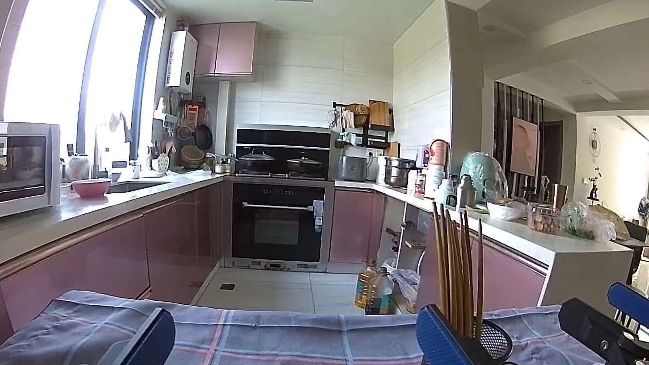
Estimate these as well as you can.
estimated width of the oven at (277, 219): 3 feet.
